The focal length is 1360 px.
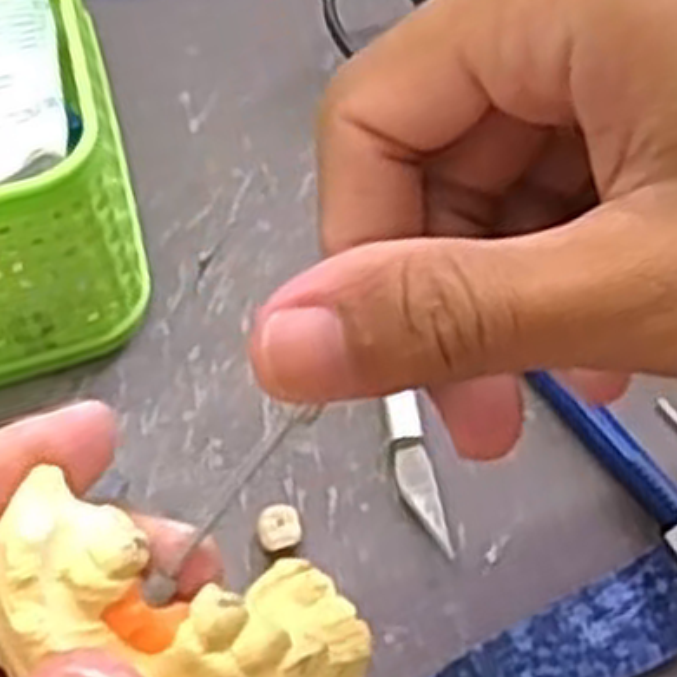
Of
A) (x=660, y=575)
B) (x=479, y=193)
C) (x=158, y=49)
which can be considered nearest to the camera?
(x=479, y=193)

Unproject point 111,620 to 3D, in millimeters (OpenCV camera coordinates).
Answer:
(-32, 40, 199)

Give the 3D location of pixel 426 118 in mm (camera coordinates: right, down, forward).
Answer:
(13, -32, 196)

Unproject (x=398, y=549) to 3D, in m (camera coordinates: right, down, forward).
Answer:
(0.013, 0.044, 0.292)

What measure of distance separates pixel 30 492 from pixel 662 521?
146 millimetres

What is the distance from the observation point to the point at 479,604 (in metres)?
0.28

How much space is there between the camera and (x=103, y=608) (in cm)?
19.9

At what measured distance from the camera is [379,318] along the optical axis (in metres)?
0.18

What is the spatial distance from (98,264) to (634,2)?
0.527 ft

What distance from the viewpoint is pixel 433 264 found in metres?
0.18

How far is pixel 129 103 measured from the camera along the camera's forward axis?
37.4 centimetres

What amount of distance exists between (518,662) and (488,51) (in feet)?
0.44

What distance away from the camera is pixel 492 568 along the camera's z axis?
28.8 centimetres

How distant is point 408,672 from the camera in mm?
277

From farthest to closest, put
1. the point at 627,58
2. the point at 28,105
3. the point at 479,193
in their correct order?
the point at 28,105 > the point at 479,193 > the point at 627,58

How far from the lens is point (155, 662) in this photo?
0.20 metres

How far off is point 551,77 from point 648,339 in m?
0.04

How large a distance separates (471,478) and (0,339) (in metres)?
0.11

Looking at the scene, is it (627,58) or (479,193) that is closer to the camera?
(627,58)

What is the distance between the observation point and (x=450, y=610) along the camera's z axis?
11.16 inches

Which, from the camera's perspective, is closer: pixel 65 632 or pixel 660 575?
pixel 65 632
